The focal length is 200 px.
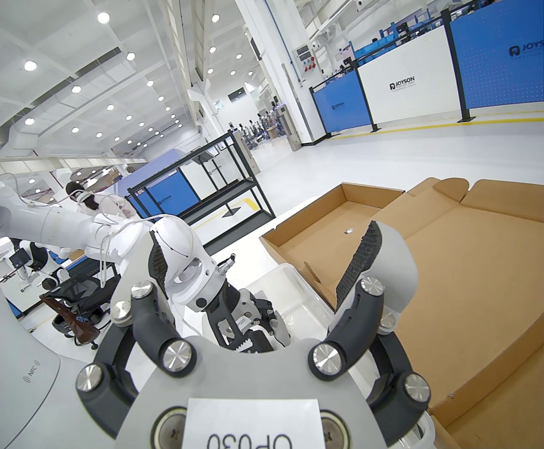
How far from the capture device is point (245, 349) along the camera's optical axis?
0.767 ft

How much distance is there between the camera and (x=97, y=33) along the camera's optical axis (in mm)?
2750

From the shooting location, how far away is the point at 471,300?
0.232m

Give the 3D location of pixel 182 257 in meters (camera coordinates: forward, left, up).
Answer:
(0.274, 0.105, -0.041)

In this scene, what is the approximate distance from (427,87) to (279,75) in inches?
103.27

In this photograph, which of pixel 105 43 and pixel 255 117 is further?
pixel 255 117

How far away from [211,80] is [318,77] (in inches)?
116.06

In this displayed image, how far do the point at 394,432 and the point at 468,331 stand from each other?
0.249 metres

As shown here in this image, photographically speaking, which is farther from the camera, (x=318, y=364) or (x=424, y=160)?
(x=424, y=160)

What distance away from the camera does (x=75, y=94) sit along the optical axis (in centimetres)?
364.1

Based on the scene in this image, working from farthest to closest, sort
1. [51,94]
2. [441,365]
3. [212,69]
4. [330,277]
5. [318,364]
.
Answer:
1. [212,69]
2. [51,94]
3. [330,277]
4. [441,365]
5. [318,364]

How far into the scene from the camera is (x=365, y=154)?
9.241 ft

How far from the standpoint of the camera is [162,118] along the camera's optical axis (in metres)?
5.421

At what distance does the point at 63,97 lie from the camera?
11.596 feet

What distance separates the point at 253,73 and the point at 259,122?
1.367m

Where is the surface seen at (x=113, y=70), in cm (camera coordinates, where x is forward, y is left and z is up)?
(362.3, 273.0, 289.7)

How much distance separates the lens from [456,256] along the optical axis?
29.0 cm

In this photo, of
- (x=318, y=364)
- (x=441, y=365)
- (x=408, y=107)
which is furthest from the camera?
(x=408, y=107)

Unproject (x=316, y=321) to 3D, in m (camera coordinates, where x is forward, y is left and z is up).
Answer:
(0.382, -0.101, -0.176)

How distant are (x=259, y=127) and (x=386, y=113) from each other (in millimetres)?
3246

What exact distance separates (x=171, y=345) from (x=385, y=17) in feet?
18.213

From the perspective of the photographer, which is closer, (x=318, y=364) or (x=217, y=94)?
(x=318, y=364)

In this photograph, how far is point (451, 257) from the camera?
0.293 meters
